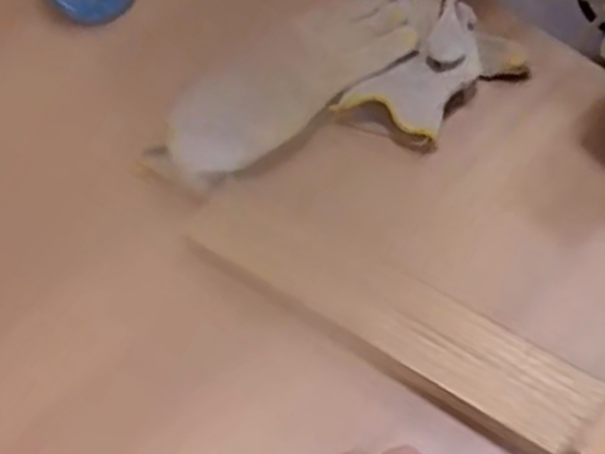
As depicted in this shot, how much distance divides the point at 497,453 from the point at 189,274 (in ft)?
0.670

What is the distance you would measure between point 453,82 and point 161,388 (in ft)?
0.870

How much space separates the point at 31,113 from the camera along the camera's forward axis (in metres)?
0.629

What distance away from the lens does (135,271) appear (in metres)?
0.513

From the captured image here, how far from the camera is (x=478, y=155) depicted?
539mm

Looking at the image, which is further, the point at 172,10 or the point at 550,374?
the point at 172,10

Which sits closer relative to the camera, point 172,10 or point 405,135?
point 405,135

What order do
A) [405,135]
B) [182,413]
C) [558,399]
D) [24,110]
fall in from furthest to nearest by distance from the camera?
[24,110]
[405,135]
[182,413]
[558,399]

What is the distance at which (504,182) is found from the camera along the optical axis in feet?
1.731

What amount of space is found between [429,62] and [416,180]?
0.277ft

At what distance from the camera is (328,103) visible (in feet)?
1.780

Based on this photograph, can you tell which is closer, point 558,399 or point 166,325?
point 558,399

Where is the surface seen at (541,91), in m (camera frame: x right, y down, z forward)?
(0.163, -0.092, 0.557)

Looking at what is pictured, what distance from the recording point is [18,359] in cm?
51.8

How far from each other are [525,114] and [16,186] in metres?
0.361

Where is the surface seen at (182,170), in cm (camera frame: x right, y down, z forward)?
(-7.5, -3.5, 52.5)

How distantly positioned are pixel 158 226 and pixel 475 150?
0.209 metres

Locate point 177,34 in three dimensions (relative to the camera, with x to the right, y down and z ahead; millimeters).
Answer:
(-93, -144, 632)

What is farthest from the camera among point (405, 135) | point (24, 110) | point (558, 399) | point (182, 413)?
point (24, 110)

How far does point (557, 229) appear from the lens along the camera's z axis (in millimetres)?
505

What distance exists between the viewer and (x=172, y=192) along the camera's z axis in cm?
52.5

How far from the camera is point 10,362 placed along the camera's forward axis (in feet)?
1.699

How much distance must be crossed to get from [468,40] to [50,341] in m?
0.329
